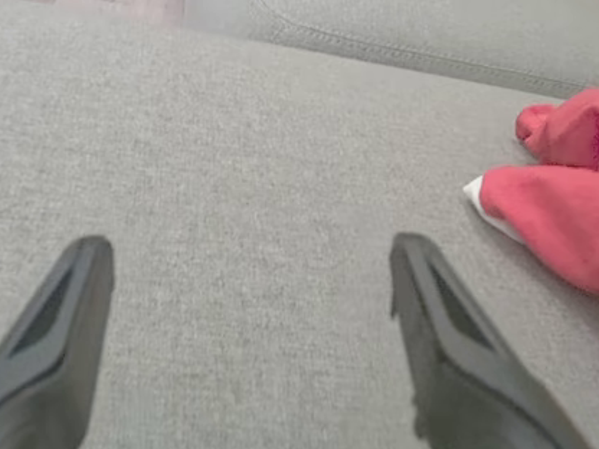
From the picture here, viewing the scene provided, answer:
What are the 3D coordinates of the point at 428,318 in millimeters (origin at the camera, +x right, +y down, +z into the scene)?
(16, 12, 91)

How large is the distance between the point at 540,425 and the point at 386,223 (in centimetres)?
20.0

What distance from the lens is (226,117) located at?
1.039 feet

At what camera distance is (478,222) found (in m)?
0.292

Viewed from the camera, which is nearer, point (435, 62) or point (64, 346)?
point (64, 346)

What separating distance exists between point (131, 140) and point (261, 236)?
0.072 meters

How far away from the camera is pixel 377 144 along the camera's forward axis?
32.8 centimetres

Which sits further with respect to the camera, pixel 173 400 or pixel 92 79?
pixel 92 79

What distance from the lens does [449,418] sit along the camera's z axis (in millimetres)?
85

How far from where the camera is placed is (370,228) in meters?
0.270

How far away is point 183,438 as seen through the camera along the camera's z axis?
178mm

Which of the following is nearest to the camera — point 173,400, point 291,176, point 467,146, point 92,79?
point 173,400

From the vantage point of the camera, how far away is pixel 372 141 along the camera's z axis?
0.329m

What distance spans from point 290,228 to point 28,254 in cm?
9.2

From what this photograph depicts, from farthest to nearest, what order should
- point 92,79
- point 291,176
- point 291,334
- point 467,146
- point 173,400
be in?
point 467,146, point 92,79, point 291,176, point 291,334, point 173,400

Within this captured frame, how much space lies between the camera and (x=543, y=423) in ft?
0.244

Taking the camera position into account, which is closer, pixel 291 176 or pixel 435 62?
pixel 291 176

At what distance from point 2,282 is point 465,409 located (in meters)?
0.158

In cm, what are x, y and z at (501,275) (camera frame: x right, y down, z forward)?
(7.4, 1.9, 26.7)

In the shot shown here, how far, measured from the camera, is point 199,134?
0.296 m

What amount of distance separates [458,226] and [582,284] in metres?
0.051

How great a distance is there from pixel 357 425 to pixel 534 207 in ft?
0.392

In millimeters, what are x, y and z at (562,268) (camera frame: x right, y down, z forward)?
(95, 16, 263)
